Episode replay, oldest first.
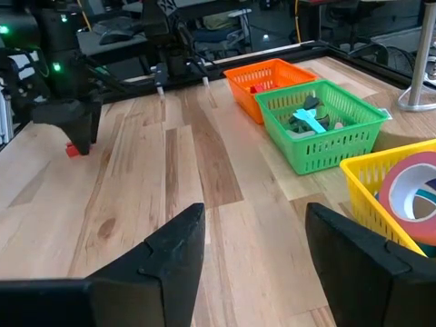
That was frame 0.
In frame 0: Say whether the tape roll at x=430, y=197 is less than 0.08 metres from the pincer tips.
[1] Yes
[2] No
[2] No

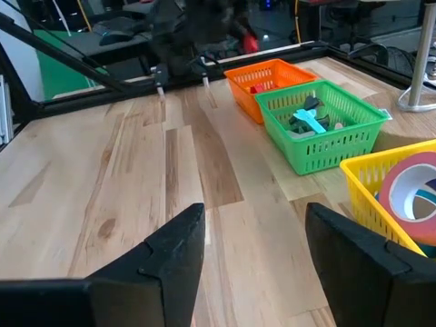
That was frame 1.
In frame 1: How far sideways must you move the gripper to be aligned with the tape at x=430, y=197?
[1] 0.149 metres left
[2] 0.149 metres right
[2] 0.149 metres right

